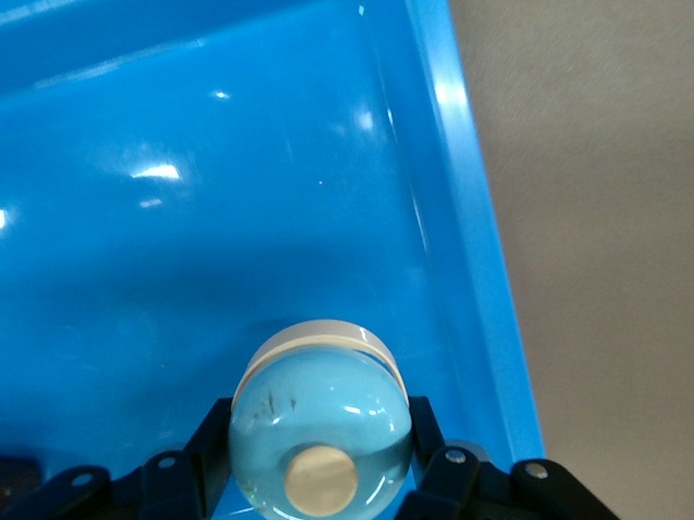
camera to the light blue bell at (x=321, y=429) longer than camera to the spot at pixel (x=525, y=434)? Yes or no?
no
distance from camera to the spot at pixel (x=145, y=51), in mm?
about 170 mm
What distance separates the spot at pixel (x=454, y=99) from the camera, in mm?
about 149 mm
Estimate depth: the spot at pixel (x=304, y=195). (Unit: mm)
about 182 mm
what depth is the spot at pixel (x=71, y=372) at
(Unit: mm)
about 198 mm
